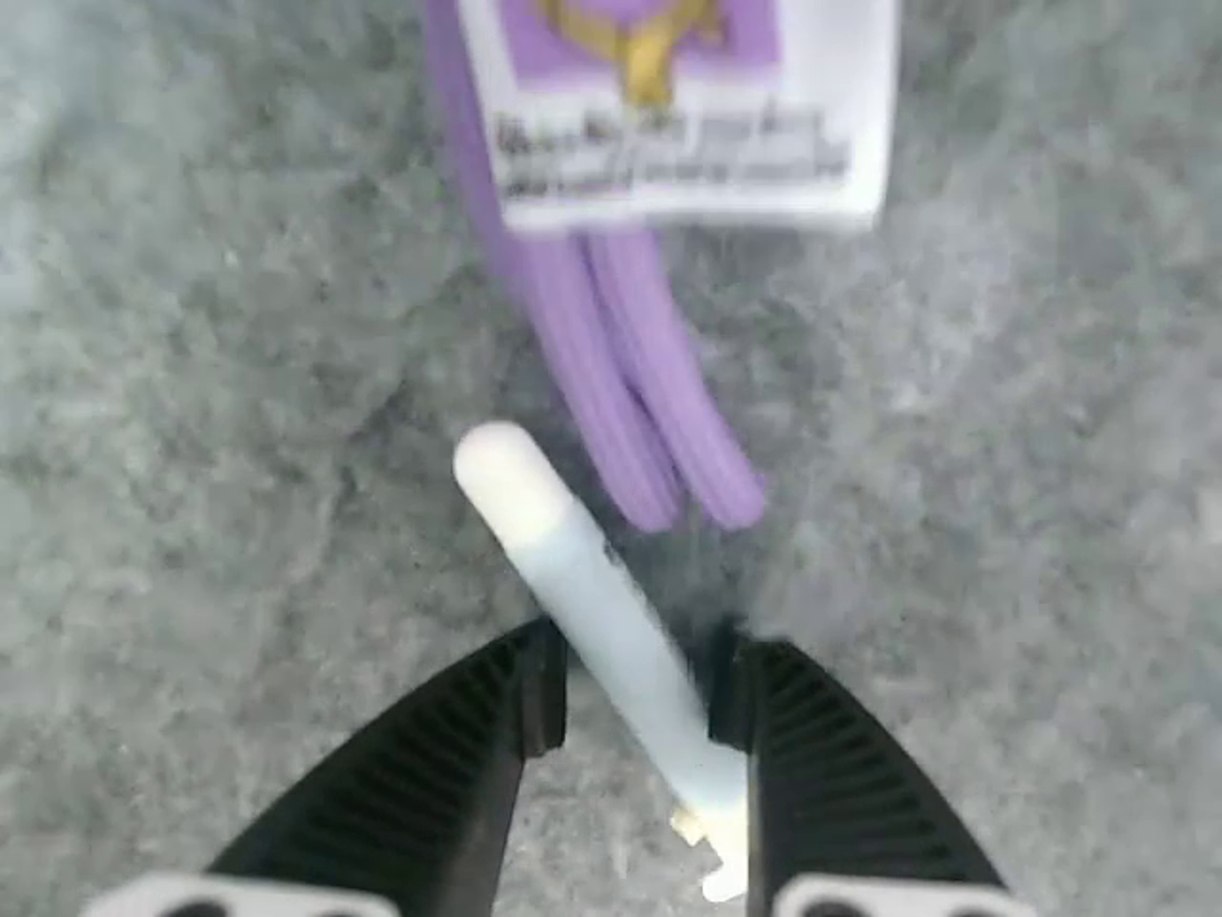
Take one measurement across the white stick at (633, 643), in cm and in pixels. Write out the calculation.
Actual span ≈ 1.3 cm
Opposite edges: (588, 671), (663, 626)
Span in the image = √((663 - 588)² + (671 - 626)²) = 87 px
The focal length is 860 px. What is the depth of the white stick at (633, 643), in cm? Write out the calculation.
Depth = focal length · actual span / span in the image = 860 · 1.3 / 87 = 12.9 cm
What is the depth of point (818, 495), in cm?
12.0
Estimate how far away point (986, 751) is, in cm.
13.9
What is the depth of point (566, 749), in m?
0.138
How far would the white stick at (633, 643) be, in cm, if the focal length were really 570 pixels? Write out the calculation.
Depth = focal length · actual span / span in the image = 570 · 1.3 / 87 = 8.5 cm
